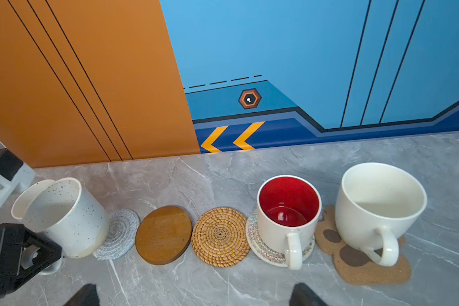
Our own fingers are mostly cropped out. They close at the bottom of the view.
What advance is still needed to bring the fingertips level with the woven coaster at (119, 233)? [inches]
About 11.1 inches.
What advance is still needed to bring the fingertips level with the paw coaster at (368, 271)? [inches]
About 5.8 inches.
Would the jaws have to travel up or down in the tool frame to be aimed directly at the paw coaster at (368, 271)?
Down.
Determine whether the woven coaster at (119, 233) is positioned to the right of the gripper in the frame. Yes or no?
No.
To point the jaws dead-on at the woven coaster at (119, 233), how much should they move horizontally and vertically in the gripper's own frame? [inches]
Left: 5.9 inches, then down: 8.7 inches.
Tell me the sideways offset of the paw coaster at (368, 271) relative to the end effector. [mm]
Right: 236 millimetres.
